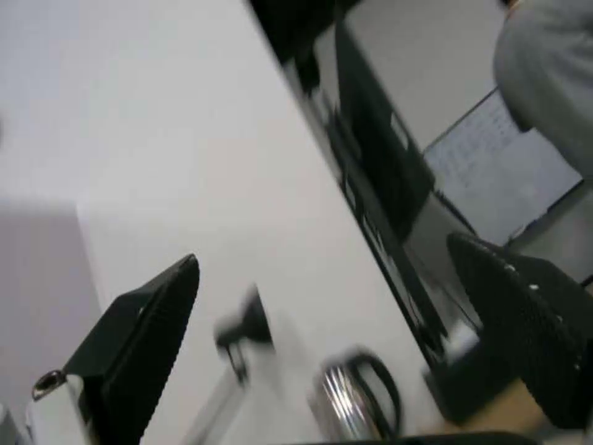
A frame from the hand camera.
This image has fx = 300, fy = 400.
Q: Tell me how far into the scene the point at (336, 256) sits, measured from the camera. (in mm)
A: About 875 mm from the camera.
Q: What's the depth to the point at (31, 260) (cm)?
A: It's about 84.9 cm away.
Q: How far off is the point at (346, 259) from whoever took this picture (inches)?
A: It's about 34.3 in away.
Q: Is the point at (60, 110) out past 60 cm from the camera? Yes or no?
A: Yes
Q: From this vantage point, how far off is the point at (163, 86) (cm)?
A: It's roughly 105.3 cm from the lens.
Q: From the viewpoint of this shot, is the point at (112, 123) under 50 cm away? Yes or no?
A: No
